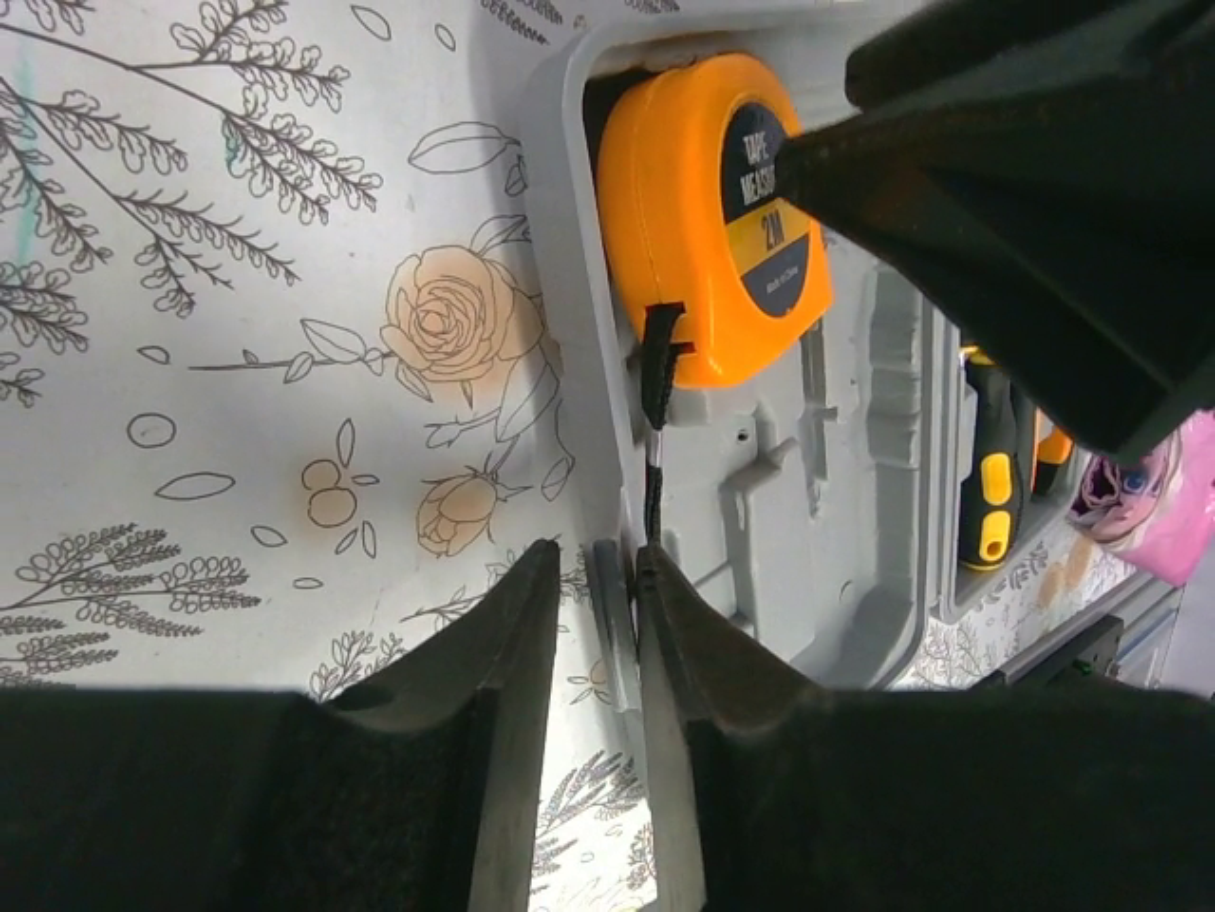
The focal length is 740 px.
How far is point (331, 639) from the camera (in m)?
0.140
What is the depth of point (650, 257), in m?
0.134
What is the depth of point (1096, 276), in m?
0.101
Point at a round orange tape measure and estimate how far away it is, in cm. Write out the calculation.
Position in the image: (703, 236)
Endpoints: (678, 68), (742, 381)
Size in pixels = √((742 − 678)² + (381 − 68)²) = 319 px
Physical size ≈ 5.7 cm
Distance from the camera = focal length × physical size ÷ size in pixels = 740 × 5.7 ÷ 319 = 13.2 cm
